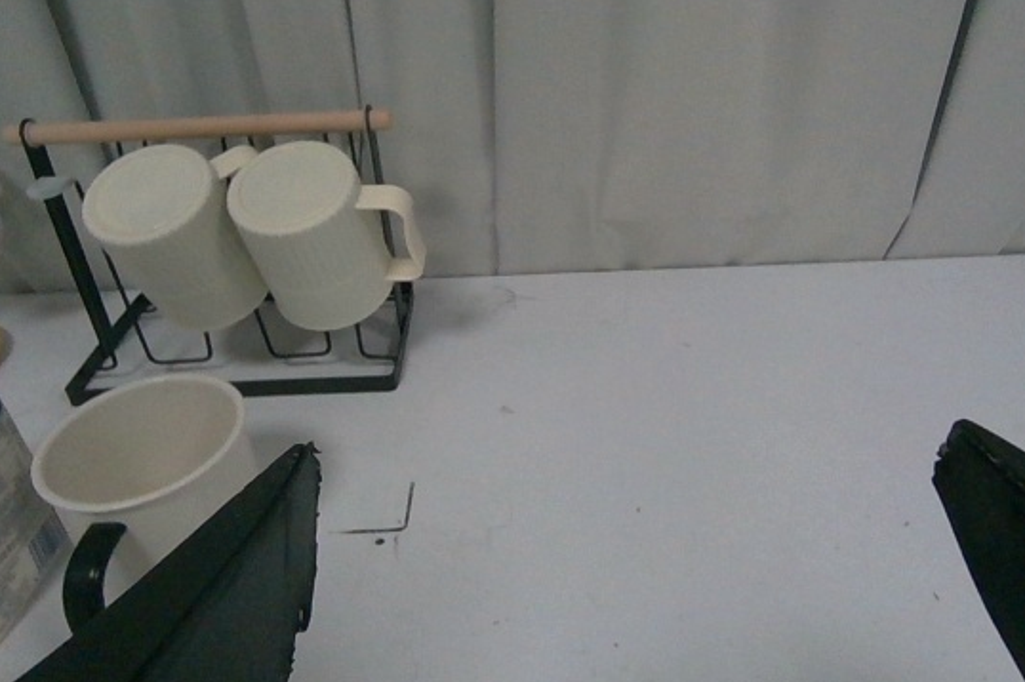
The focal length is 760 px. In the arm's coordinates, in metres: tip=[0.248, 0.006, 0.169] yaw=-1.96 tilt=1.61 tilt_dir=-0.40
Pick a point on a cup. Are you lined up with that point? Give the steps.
Cup: at (141, 461)
Spot straight below the gripper: below the image
Error right in the image ≈ -0.227 m
Error up in the image ≈ 0.238 m
Image right, in the arm's axes = (cos(yaw), sin(yaw)) = (cos(-1.96), sin(-1.96)) = (-0.379, -0.925)
Image up, in the arm's axes = (-sin(yaw), cos(yaw)) = (0.925, -0.379)
Move = error right × image right + error up × image up = -0.227 × (-0.379, -0.925) + 0.238 × (0.925, -0.379) = (0.306, 0.120) m
Goal = tip + move = (0.248, 0.006) + (0.306, 0.120) = (0.554, 0.126) m
Distance to move = √(0.306² + 0.120²) = 0.329 m
Lined up (within 0.02 m)? 0.329 ≥ 0.02, so no
